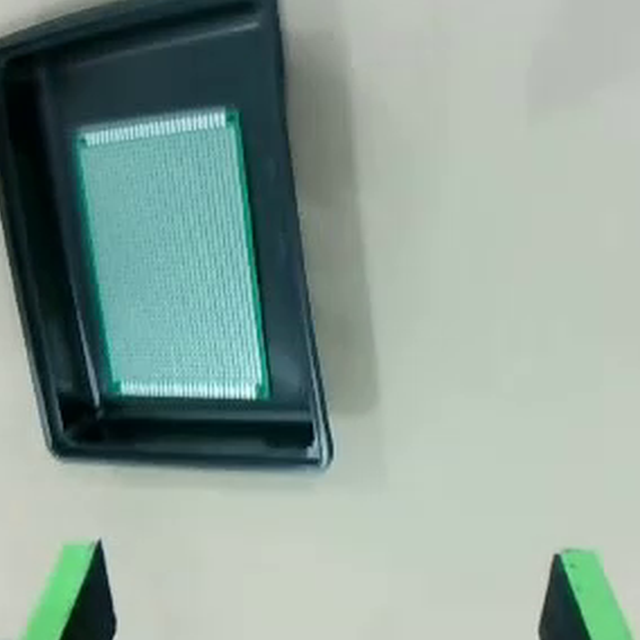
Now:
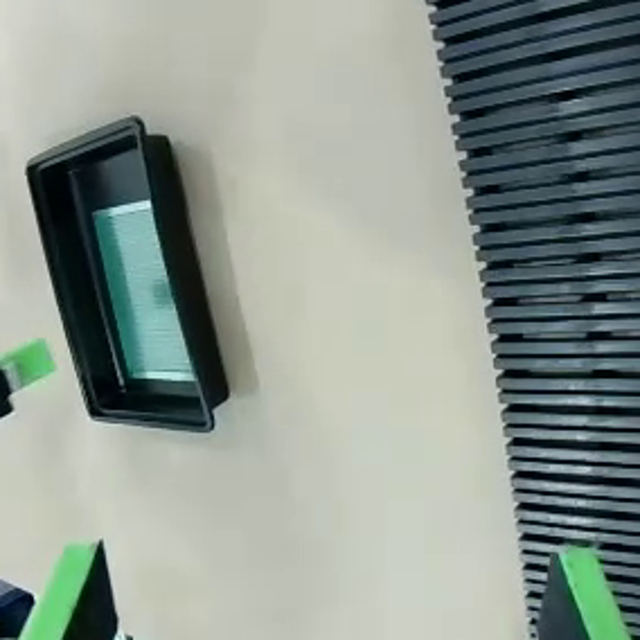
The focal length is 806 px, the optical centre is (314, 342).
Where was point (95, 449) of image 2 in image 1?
[23, 501]
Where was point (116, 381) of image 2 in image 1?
[90, 401]
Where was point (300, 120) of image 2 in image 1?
[531, 16]
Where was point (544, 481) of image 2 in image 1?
out of view
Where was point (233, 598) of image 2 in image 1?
out of view
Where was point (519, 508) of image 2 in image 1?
out of view
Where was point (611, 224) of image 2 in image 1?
out of view
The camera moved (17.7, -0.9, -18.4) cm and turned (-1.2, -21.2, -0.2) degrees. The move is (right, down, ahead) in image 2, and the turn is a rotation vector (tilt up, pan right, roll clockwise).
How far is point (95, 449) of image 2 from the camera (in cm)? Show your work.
In image 1: (23, 501)
Lens distortion: too large to triangulate
Depth by eye ≈ 62.4 cm
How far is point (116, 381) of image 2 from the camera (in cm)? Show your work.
In image 1: (90, 401)
Lens distortion: too large to triangulate
Depth by eye ≈ 56.4 cm
